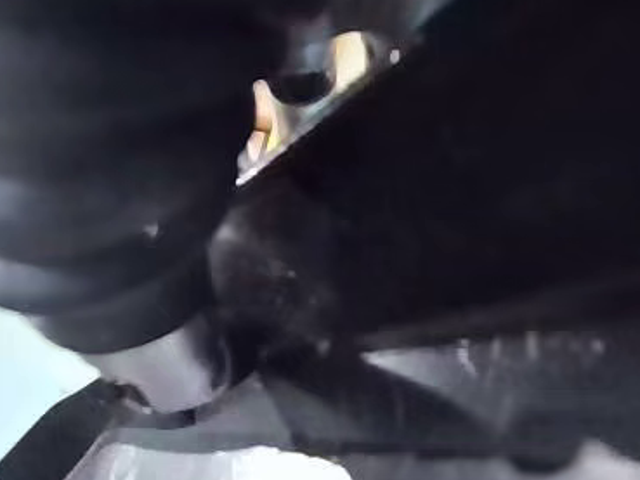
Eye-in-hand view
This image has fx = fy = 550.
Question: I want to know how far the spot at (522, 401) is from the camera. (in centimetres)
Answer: About 9 centimetres.

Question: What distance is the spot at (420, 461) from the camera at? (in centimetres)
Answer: About 9 centimetres.

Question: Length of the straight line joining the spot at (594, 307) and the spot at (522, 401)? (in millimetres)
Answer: About 20 millimetres.

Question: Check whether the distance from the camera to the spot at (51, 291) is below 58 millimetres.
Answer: No.

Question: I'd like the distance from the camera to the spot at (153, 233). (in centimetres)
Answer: About 8 centimetres.

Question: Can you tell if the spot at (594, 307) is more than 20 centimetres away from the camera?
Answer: No.

